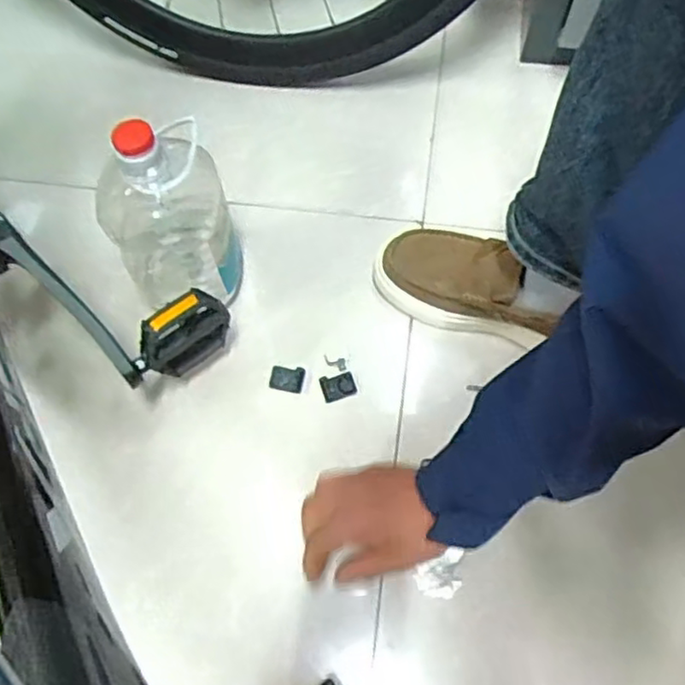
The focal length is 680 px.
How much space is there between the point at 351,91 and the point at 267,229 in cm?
22.6

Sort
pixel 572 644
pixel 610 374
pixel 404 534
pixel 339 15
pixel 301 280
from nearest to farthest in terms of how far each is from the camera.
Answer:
pixel 610 374
pixel 404 534
pixel 572 644
pixel 301 280
pixel 339 15

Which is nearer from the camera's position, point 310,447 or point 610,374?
point 610,374

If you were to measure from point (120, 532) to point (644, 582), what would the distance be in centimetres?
50.0

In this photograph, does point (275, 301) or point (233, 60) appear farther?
point (233, 60)

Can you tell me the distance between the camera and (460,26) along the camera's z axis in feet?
2.852

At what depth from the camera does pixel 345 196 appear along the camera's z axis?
82.3 centimetres

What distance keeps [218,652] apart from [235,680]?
29mm

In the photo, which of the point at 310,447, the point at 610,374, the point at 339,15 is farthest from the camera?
the point at 339,15

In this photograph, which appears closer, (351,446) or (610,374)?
(610,374)

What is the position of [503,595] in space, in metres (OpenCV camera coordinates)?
(0.151, 0.238, 0.641)

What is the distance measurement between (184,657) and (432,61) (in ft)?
2.520

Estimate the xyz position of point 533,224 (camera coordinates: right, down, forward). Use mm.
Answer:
(164, -102, 588)

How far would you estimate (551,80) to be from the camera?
88.0 centimetres

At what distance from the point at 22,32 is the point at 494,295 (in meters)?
0.726

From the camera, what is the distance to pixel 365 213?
0.818 meters

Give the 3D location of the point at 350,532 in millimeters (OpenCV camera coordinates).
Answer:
(7, 154, 554)

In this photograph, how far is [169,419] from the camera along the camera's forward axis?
709 millimetres

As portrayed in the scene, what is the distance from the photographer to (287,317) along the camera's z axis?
2.489 ft

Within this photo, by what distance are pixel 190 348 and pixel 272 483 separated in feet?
0.529

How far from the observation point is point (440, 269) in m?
0.712

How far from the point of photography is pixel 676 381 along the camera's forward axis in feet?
1.332

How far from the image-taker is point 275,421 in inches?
28.25
